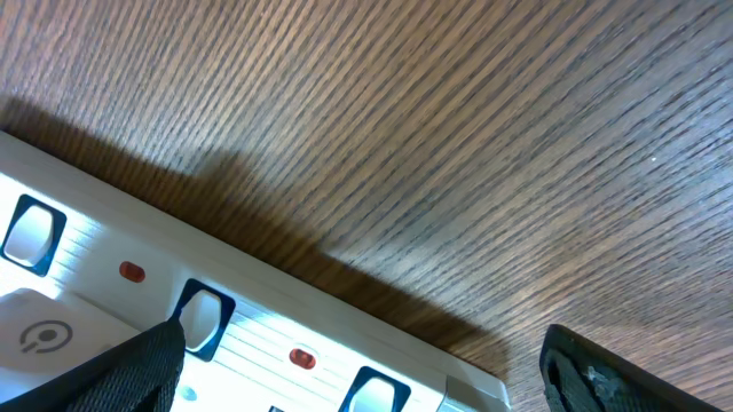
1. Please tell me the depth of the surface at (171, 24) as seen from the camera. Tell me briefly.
The z-distance from the camera to the surface at (171, 24) is 95 millimetres.
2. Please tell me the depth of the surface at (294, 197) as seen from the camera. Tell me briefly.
The z-distance from the camera to the surface at (294, 197) is 107 millimetres.
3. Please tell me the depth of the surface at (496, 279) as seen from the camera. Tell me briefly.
The z-distance from the camera to the surface at (496, 279) is 104 millimetres.
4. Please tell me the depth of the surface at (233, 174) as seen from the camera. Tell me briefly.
The z-distance from the camera to the surface at (233, 174) is 108 millimetres.
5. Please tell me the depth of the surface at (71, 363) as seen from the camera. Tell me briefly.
The z-distance from the camera to the surface at (71, 363) is 81 millimetres.
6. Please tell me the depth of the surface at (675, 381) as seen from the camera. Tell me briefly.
The z-distance from the camera to the surface at (675, 381) is 104 millimetres.
